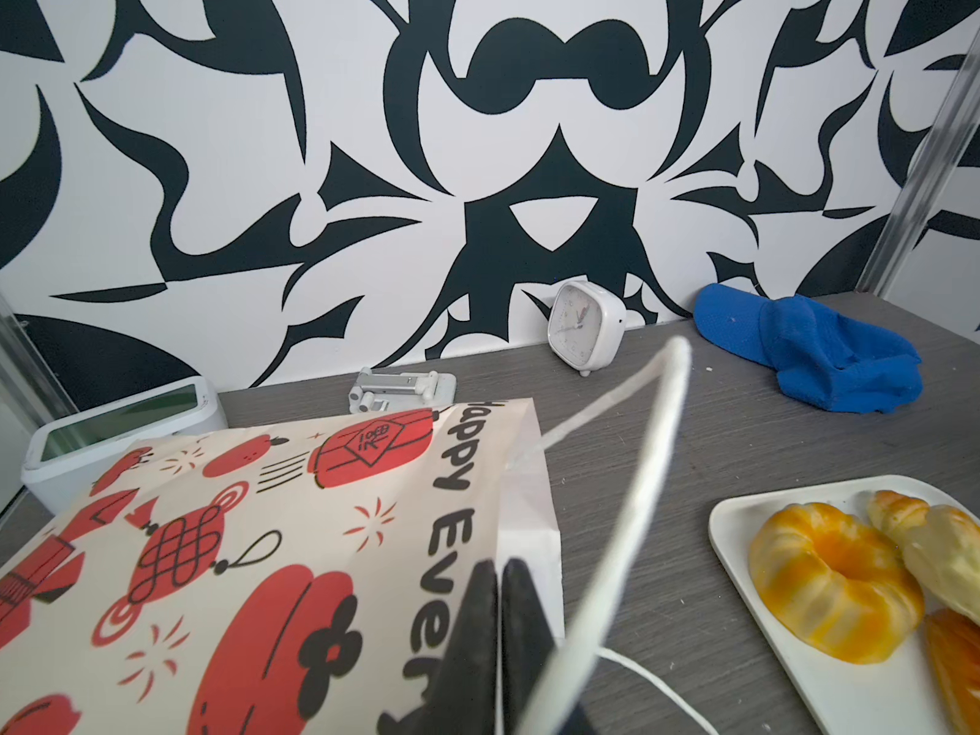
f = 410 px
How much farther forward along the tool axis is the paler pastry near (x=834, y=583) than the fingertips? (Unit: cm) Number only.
10
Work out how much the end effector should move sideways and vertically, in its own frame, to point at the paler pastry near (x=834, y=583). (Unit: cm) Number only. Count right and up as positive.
(21, -15)
